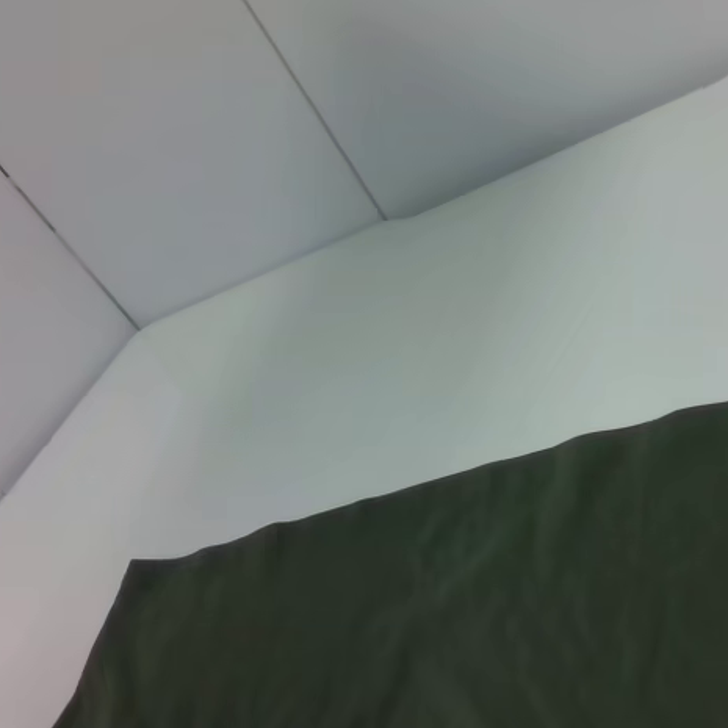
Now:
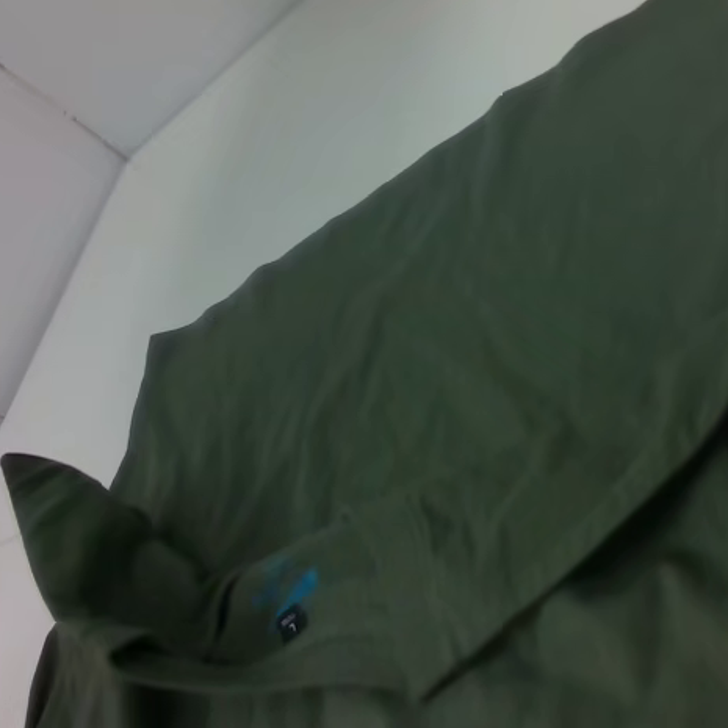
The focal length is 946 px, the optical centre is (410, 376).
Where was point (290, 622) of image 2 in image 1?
out of view
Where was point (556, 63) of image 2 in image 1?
[646, 422]
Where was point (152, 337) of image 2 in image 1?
[132, 562]
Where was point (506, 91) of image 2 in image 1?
[583, 435]
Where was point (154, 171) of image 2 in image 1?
[170, 352]
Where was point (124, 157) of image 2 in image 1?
[135, 325]
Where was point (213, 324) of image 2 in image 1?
[207, 570]
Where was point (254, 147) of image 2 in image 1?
[287, 372]
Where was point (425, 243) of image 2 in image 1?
[473, 576]
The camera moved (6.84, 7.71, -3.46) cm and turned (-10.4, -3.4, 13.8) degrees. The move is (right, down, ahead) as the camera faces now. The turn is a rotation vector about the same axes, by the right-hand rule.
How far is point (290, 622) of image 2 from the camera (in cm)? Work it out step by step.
In image 1: out of view, so can't triangulate
Depth by eye ≈ 43.9 cm
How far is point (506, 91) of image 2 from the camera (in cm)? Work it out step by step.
In image 1: (583, 435)
Lens distortion: small
With the camera's turn undone = (583, 435) rotated by (10.4, 3.4, -13.8) degrees = (632, 213)
Parallax in x = 632 − 506 = 126 px
Pixels from centre = 632 − 410 = 222 px
Depth = (focal length × move right − pixels from centre × move ahead) ÷ parallax = (946 × 6.84 − 222 × (-3.46)) ÷ 126 = (6470.64 − (-768.12)) ÷ 126 = 7238.76 ÷ 126 = 57.5 cm
